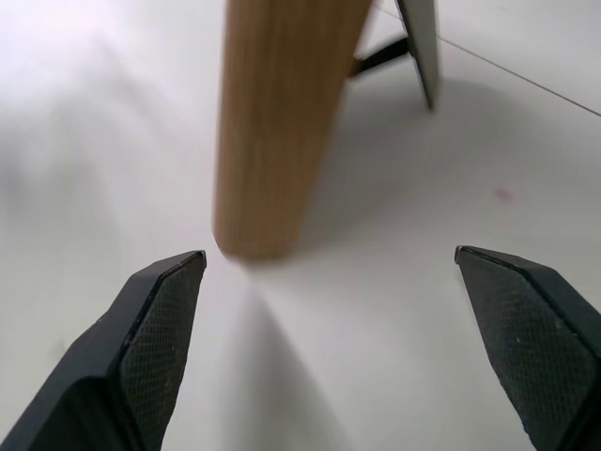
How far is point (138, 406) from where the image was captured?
0.061 m

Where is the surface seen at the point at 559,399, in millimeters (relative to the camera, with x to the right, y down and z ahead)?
(46, 30, 63)

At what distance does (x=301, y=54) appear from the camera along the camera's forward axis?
0.293 ft

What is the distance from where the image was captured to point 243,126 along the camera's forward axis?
4.03 inches

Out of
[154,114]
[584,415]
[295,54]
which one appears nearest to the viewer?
[584,415]

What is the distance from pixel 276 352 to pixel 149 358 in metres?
0.060

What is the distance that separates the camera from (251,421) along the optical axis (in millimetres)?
109

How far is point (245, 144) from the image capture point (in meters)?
0.105

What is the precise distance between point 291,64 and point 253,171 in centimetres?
3.3

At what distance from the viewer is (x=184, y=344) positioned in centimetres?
8.4

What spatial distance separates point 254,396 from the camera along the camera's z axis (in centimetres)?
11.3

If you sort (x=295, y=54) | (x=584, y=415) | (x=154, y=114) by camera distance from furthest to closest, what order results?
(x=154, y=114)
(x=295, y=54)
(x=584, y=415)

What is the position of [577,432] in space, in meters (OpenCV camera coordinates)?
(0.048, 0.035, 0.062)

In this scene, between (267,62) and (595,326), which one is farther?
(267,62)

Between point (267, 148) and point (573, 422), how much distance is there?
0.291ft

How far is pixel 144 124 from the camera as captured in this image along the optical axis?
198 mm

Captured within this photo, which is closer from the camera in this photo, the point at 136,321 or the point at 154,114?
the point at 136,321

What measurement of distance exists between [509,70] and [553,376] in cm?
23.2

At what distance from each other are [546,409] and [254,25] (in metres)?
0.099

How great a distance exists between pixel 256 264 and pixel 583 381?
0.104m

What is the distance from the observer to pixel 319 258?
14.0cm

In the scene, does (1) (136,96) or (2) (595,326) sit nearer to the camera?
(2) (595,326)

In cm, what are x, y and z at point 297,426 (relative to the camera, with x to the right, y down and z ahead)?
(0.0, 5.8, 10.7)
